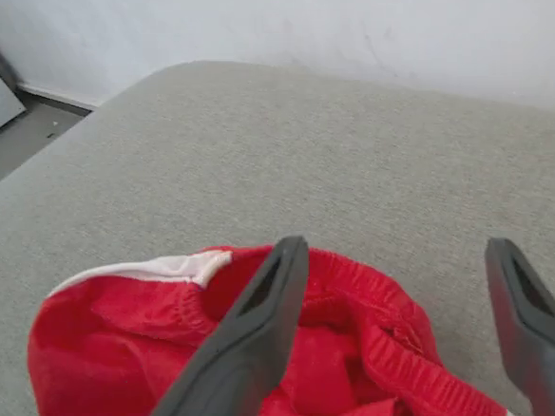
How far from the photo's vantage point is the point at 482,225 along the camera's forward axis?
28.2 centimetres

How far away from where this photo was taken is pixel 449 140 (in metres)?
0.363

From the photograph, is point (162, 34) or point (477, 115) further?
point (162, 34)

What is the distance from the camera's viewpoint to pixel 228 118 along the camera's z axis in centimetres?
49.7

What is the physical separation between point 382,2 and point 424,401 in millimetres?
484

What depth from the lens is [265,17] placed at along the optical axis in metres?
0.702

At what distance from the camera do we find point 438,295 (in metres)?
0.258

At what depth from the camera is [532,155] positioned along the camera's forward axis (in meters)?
0.318

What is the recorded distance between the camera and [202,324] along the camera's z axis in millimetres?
214

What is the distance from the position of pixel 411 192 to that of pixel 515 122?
0.121m

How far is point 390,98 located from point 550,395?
408 mm

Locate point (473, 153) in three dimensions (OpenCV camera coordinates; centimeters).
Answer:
(14.9, -4.2, 34.0)

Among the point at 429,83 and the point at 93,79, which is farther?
the point at 93,79

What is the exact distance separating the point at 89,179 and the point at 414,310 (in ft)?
1.239

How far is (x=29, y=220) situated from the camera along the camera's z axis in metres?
0.486

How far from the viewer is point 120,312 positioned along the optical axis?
0.816ft

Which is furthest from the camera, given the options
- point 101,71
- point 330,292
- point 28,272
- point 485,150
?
point 101,71

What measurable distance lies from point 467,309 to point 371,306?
6.9 centimetres

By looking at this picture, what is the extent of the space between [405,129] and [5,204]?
0.402 metres

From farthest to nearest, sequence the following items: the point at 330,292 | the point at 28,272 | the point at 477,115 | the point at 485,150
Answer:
the point at 28,272
the point at 477,115
the point at 485,150
the point at 330,292

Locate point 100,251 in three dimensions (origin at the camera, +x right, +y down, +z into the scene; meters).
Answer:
(-0.131, 0.032, 0.403)

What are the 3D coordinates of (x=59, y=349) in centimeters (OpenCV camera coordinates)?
(-9.9, 6.5, 25.0)

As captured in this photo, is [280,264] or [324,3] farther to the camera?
[324,3]
